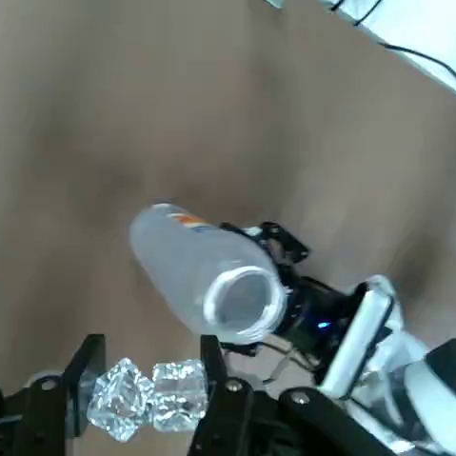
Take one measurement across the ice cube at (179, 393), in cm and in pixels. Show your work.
Actual span: about 2.4 cm
Endpoints: (179, 362), (179, 431)
Span in the image = 431 - 362 = 69 px
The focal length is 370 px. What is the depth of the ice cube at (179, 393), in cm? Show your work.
Distance from the camera = focal length * actual span / span in the image = 370 * 2.4 / 69 = 12.9 cm
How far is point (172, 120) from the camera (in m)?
0.466
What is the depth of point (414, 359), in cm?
41.7
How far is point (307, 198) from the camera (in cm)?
54.7
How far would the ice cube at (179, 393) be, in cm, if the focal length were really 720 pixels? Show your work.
Distance from the camera = focal length * actual span / span in the image = 720 * 2.4 / 69 = 25.0 cm
